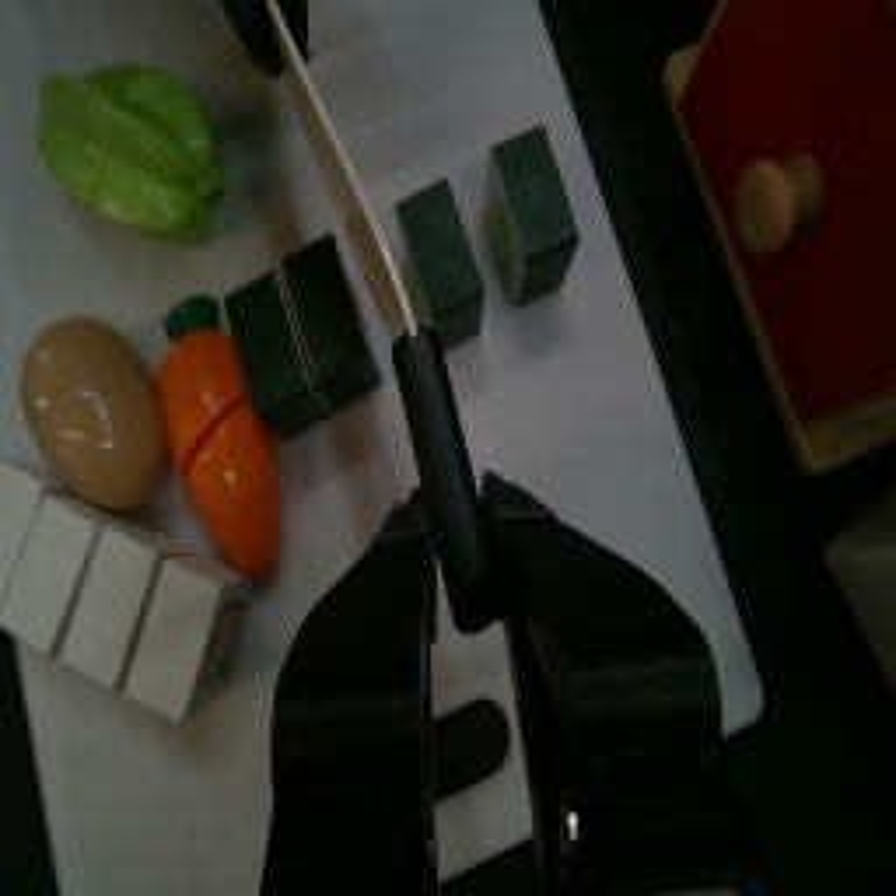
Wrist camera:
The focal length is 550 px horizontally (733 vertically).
Q1. I'm wondering whether the slices at pixel x=439, y=257 is less wide than 5 cm.
a. No
b. Yes
A1. b.

Q2. Report the point-to-point distance between the slices at pixel x=439, y=257 and the red tray at pixel x=813, y=176.
a. 56 cm
b. 13 cm
c. 27 cm
d. 114 cm
A2. b.

Q3. Depth of the red tray at pixel x=813, y=176 from the viewer?
a. 37 cm
b. 19 cm
A3. b.

